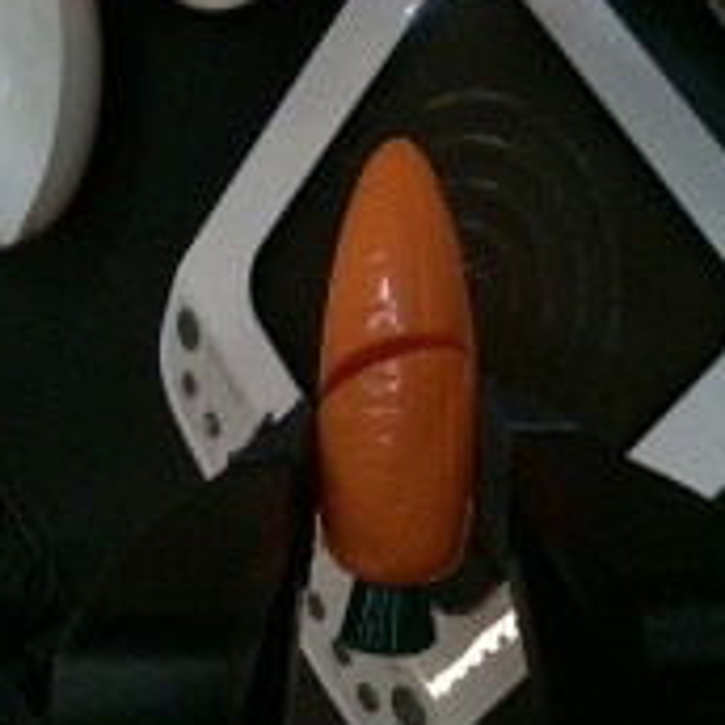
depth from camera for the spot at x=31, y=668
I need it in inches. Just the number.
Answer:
12.2
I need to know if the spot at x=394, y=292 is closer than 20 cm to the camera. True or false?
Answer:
True
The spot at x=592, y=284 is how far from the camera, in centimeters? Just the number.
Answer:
19.2
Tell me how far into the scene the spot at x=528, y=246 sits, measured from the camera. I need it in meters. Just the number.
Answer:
0.199
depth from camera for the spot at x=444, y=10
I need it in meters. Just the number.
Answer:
0.204
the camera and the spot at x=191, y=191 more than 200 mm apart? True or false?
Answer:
True
